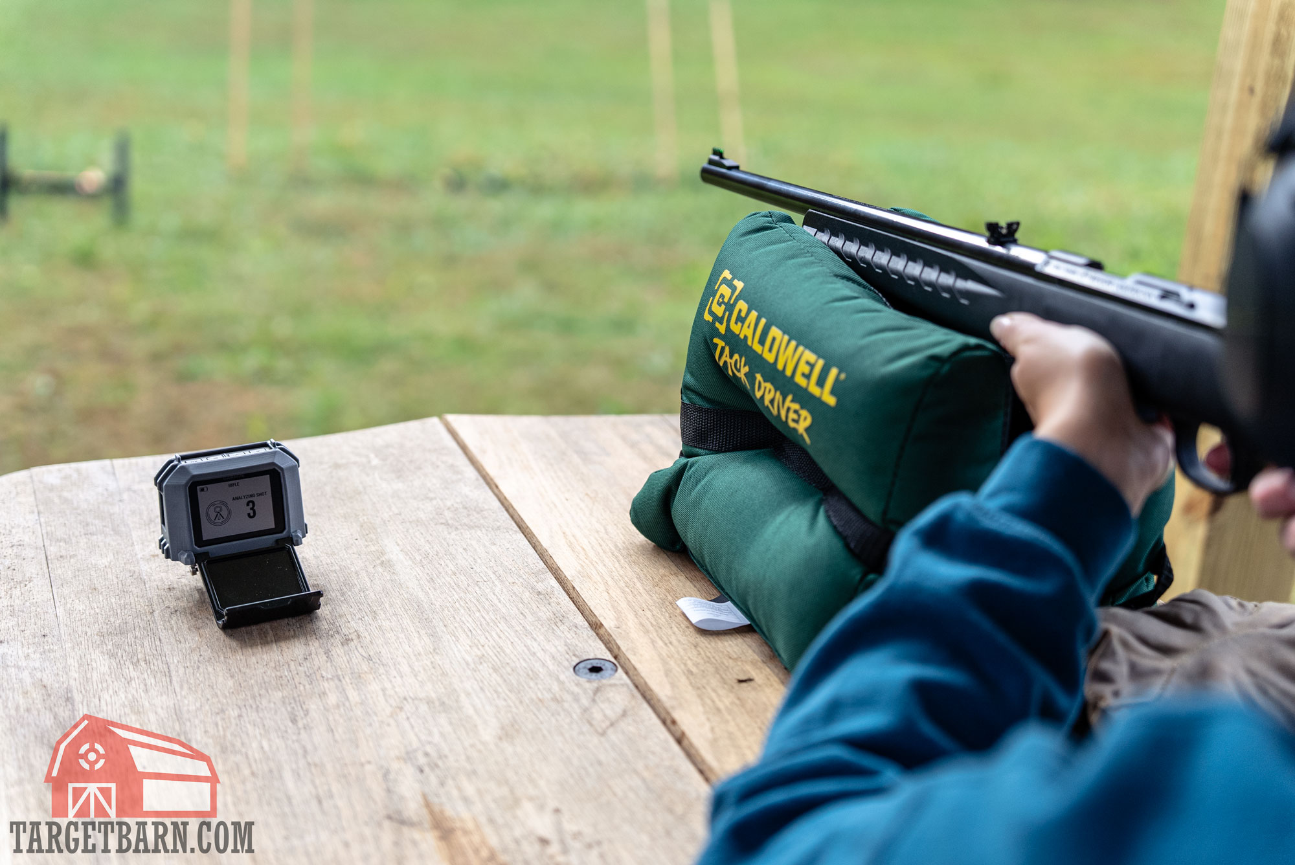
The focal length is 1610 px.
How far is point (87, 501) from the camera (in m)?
1.014
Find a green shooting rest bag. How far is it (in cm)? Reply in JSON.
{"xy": [827, 436], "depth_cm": 80.0}
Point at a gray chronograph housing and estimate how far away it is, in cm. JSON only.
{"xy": [219, 470], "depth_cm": 88.2}
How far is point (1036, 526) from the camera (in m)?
0.663
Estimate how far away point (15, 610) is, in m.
0.878
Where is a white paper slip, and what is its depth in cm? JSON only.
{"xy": [712, 614], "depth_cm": 87.3}
